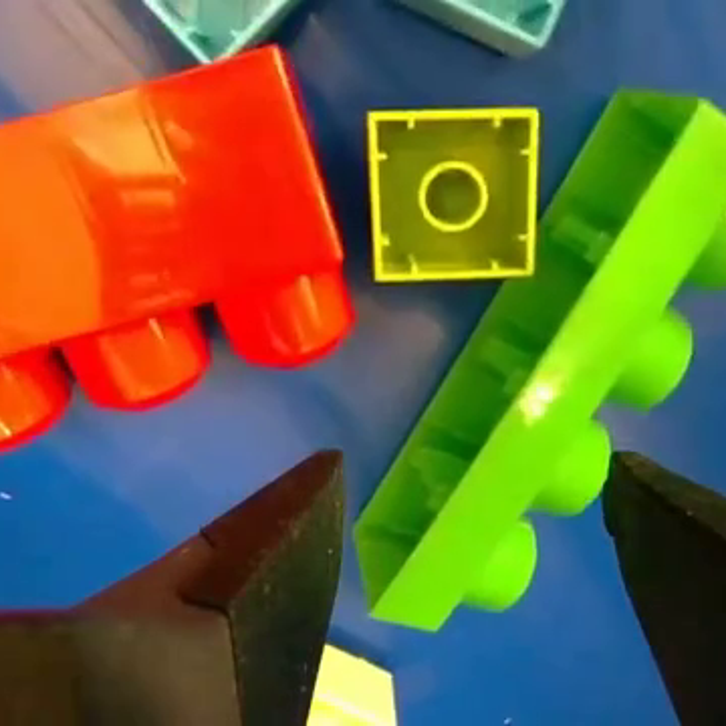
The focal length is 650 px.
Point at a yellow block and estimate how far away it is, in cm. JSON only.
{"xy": [454, 194], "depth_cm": 13.6}
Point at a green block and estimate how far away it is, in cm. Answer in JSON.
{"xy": [569, 343], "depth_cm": 13.5}
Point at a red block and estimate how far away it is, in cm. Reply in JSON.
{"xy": [65, 240], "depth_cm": 12.0}
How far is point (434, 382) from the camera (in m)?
0.168
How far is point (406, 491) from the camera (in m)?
0.161
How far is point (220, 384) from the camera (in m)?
0.161
